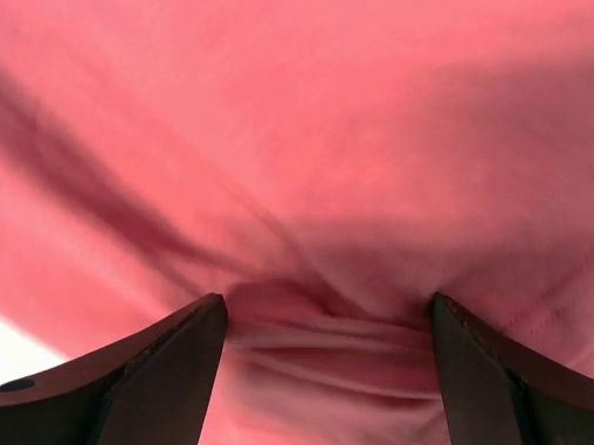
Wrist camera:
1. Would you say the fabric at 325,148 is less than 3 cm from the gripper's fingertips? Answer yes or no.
No.
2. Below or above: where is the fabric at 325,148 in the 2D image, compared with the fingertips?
Above.
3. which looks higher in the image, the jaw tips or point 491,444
The jaw tips.
